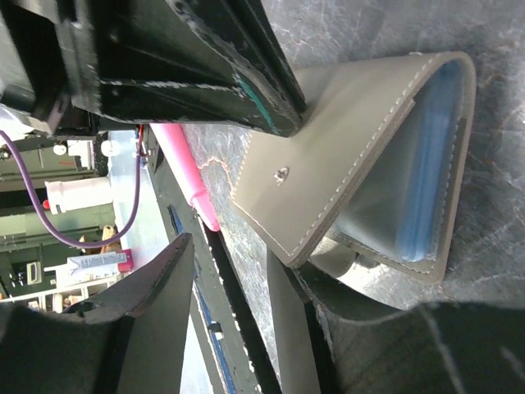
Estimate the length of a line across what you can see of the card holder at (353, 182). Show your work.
Actual span ≈ 9.2 cm
Edge pixels: (248, 145), (463, 169)
Apparent span = √((463 - 248)² + (169 - 145)²) = 216 px
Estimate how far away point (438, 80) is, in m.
0.106
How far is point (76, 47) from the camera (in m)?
0.097
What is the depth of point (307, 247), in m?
0.104
